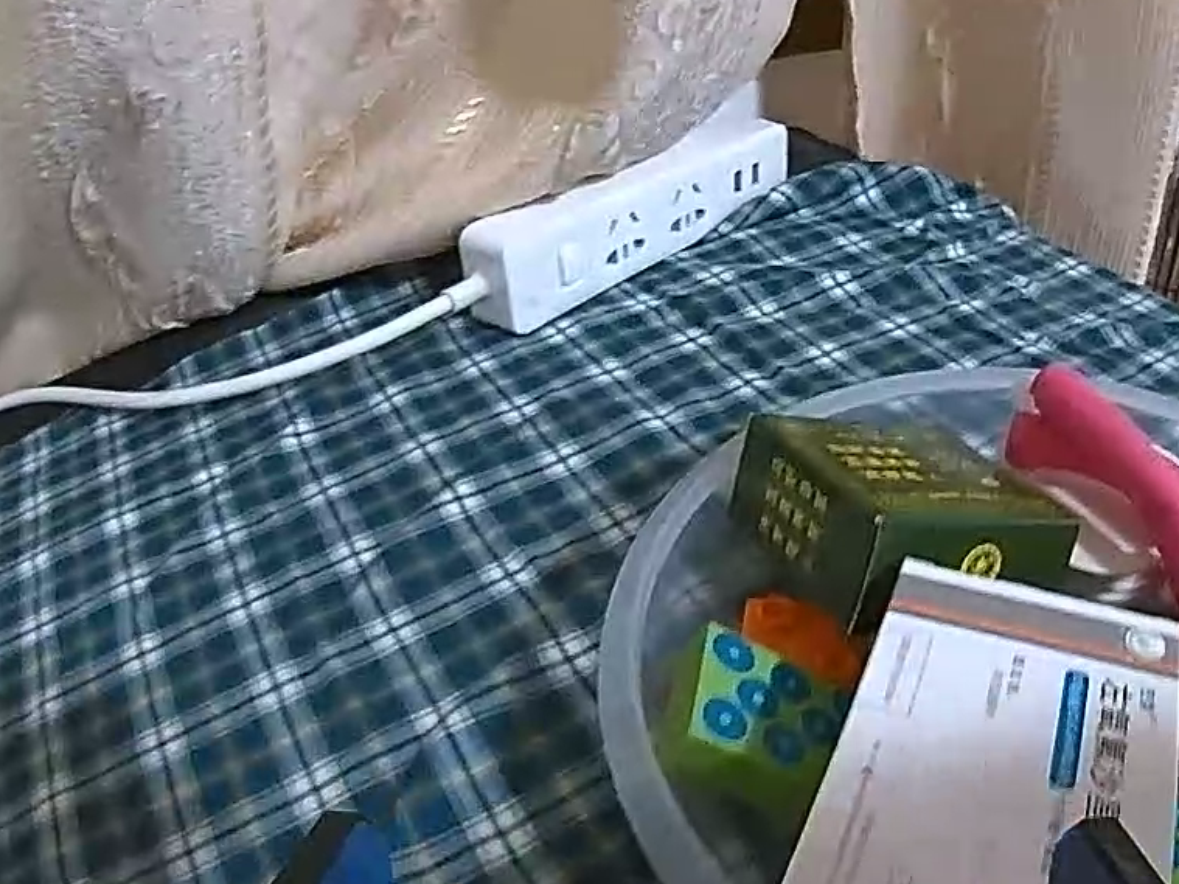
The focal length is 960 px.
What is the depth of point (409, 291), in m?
0.414
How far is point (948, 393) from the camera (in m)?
0.282
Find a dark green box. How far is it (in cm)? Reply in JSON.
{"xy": [845, 501], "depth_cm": 21.2}
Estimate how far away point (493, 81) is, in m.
0.388
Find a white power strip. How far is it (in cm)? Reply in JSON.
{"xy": [586, 241], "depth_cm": 38.4}
